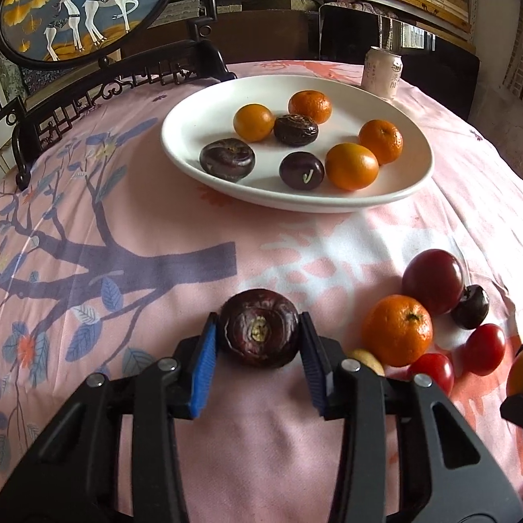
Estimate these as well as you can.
Question: Give your best guess for how wide the wrinkled dark fruit near <258, 320> is.
Answer: 3.7 cm

Question: closest to cam between the wrinkled dark fruit near <258, 320> and the pink cloth near <87, 271>?
Answer: The wrinkled dark fruit

